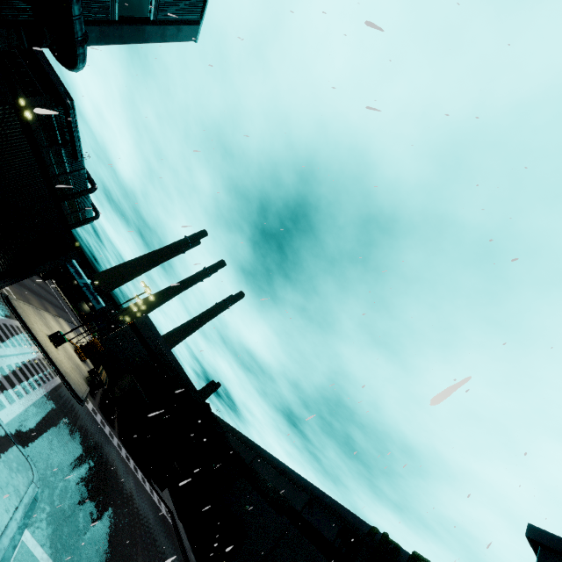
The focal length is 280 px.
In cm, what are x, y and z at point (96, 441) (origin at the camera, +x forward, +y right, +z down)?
(2114, -1391, 1206)

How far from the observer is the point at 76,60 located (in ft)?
36.8

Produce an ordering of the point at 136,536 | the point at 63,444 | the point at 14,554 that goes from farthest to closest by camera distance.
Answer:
the point at 136,536, the point at 63,444, the point at 14,554

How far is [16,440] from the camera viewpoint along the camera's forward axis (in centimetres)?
1031

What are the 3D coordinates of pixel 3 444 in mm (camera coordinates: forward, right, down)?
(9500, -9366, 5537)

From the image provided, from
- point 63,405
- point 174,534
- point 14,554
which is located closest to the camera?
point 14,554

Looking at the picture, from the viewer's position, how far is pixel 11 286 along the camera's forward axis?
28.1 m

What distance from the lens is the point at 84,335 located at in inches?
2704

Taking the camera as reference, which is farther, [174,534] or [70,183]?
[70,183]

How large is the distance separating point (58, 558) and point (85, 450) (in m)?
10.3

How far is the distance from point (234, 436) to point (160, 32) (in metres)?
44.3

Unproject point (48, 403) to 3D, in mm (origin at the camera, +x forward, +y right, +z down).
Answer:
(16906, -13974, 7370)

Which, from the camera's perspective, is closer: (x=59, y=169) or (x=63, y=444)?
(x=63, y=444)

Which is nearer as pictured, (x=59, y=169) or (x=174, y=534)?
(x=174, y=534)

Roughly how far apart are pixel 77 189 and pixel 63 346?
34448 millimetres

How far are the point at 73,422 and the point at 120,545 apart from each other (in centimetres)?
874

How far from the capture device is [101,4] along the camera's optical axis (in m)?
11.0

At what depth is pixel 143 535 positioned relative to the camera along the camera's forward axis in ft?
58.0

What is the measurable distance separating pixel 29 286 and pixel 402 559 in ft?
164

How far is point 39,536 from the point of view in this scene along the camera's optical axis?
8.77m

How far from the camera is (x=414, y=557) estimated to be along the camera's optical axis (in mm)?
17172

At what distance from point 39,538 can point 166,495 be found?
96.9 feet

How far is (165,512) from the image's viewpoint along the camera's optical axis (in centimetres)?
2781
